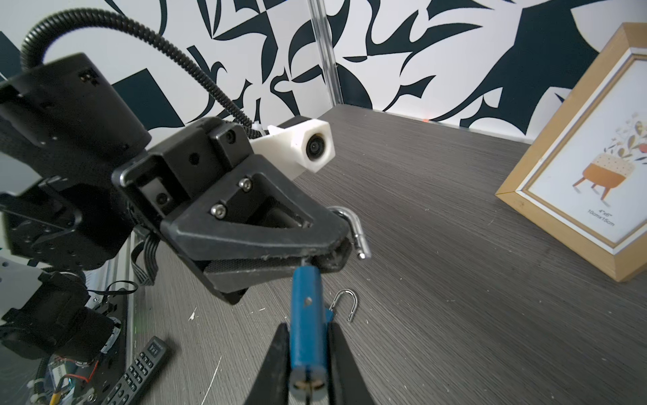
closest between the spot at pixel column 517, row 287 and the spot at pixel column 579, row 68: The spot at pixel column 517, row 287.
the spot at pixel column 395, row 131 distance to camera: 54.3 centimeters.
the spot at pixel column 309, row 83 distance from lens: 74.7 centimeters.
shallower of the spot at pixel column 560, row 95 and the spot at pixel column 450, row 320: The spot at pixel column 450, row 320.
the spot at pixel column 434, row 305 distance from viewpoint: 27.0 centimeters.
